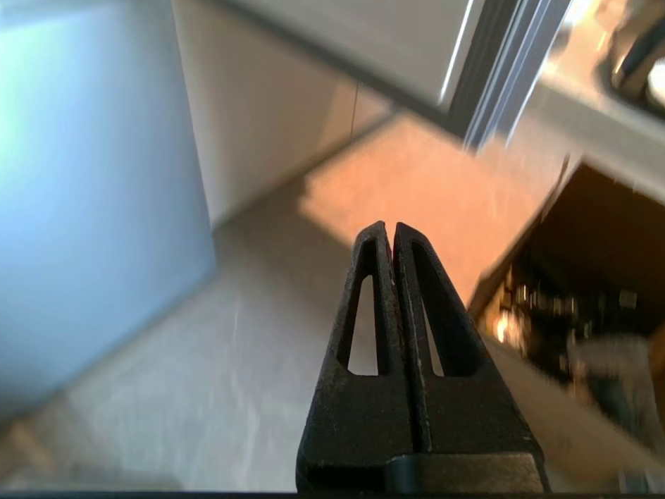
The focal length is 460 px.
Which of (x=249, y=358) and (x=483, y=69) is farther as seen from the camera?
(x=249, y=358)

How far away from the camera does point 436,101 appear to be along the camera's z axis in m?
0.42

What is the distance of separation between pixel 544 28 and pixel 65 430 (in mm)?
1146

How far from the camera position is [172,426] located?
3.356 feet

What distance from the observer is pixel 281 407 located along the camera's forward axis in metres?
1.07

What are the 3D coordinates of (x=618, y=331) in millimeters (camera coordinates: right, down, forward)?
(721, 207, 1105)

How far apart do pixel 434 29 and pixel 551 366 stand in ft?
3.29

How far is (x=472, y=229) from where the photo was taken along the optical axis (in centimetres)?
144.6

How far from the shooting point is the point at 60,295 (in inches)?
34.84

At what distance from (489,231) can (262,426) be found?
2.979ft

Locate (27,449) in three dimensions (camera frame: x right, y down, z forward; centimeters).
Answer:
(-64.3, 42.2, 97.6)

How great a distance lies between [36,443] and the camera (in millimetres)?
984

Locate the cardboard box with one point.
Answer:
(633, 279)

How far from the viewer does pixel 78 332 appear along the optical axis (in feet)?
3.22

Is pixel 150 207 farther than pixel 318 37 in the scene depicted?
Yes

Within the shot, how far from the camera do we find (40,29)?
608mm

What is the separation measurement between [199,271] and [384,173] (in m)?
0.72

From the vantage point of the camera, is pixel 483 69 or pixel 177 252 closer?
pixel 483 69
